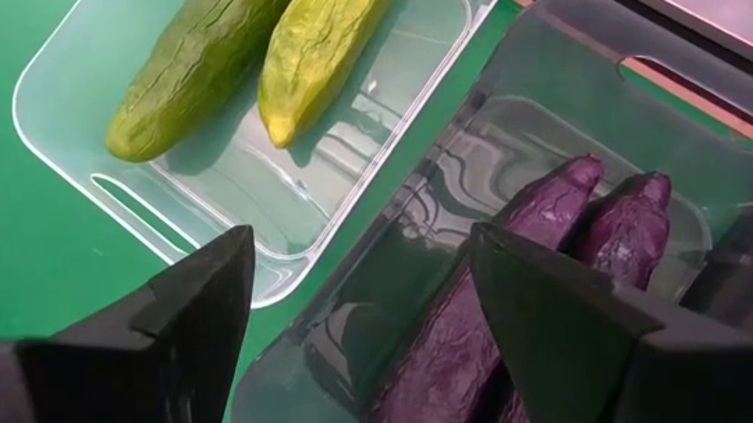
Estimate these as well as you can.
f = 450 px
To be level with the eggplant at (439, 388), the gripper must still advance 4 cm.
The side offset from the fingertips to the eggplant at (439, 388) works out to 4 cm to the right.
